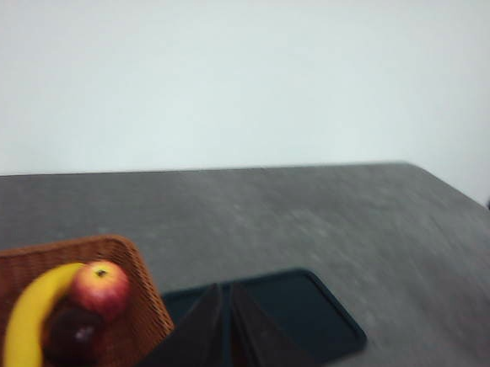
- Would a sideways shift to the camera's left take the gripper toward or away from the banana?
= toward
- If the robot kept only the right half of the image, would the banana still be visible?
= no
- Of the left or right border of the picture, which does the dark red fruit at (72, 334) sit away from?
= right
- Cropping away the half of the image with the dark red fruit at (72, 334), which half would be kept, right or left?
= right
